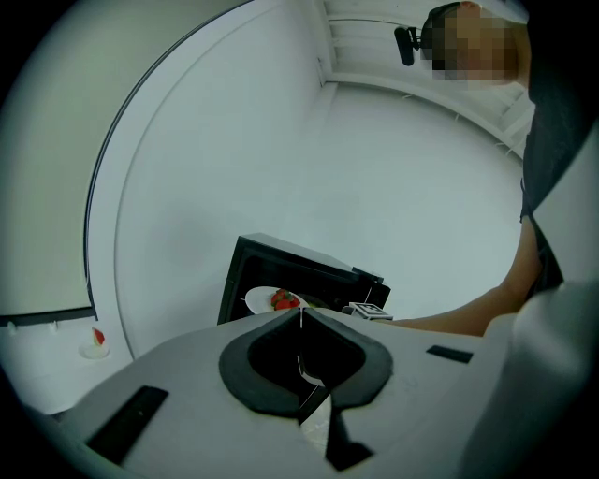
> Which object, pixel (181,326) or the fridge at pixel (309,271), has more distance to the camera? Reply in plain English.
Pixel (181,326) lies farther out.
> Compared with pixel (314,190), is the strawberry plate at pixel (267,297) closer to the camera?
Yes
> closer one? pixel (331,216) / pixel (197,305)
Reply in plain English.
Pixel (197,305) is the nearer one.
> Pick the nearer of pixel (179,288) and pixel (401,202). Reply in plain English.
Pixel (179,288), it seems.
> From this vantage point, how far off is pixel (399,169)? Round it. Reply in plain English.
The camera is 35 inches from pixel (399,169).
